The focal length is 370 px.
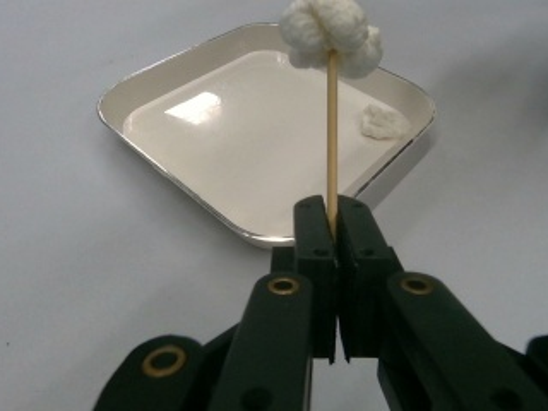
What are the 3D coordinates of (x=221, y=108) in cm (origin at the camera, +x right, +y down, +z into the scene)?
(-3.2, -5.9, 22.8)

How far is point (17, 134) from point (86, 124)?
36mm

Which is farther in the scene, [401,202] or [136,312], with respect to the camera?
[401,202]

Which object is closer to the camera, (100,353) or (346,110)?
(100,353)

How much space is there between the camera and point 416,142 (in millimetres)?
217

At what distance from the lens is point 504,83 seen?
0.864 ft

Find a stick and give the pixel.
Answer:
[333, 129]

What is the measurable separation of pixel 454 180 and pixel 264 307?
0.171 m

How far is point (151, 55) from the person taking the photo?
0.880ft

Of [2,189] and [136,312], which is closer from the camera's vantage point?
[136,312]

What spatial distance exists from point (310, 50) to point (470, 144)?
0.158 metres

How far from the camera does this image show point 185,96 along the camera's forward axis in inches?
9.23

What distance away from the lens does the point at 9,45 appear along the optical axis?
271 millimetres

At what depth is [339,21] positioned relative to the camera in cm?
9.6

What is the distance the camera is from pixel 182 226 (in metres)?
0.174

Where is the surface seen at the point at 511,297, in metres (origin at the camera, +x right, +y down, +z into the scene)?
(0.102, 0.039, 0.154)

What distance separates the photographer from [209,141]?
0.209m

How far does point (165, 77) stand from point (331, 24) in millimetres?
160
